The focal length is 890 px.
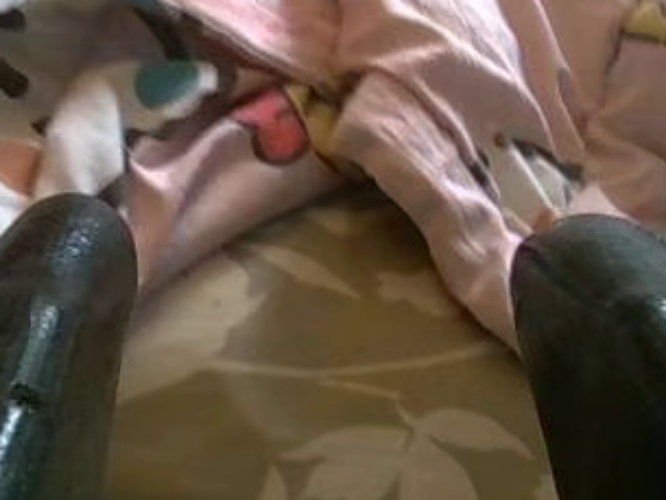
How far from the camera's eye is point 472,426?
340 millimetres

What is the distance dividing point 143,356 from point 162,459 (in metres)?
0.039

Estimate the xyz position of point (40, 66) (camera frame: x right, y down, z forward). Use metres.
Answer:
(-0.123, -0.077, 0.354)

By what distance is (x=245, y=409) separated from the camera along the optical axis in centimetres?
33.2

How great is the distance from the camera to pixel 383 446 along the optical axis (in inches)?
13.21

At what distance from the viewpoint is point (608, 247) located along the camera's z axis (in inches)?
3.55

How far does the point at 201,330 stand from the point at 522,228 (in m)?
0.138

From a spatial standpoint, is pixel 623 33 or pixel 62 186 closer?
pixel 62 186

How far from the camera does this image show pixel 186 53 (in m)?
0.369

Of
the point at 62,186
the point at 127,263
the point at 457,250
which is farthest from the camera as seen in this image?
the point at 457,250

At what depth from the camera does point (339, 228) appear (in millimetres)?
377

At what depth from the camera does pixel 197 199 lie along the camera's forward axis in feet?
1.134

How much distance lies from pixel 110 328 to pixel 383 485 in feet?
0.858

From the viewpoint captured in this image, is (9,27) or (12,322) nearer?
(12,322)

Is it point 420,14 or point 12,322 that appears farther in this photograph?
point 420,14

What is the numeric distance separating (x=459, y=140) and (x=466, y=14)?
0.071m

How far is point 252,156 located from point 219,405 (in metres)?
0.103

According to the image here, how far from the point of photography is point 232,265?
356 mm

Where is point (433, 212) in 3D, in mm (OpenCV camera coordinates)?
(37, -15, 342)

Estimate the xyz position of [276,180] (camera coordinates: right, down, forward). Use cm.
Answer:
(-2.5, -2.9, 36.4)

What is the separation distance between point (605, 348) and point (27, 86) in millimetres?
319

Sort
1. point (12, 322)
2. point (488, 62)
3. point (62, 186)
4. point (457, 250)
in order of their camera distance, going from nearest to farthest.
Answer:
point (12, 322)
point (62, 186)
point (457, 250)
point (488, 62)

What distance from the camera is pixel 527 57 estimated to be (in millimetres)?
418
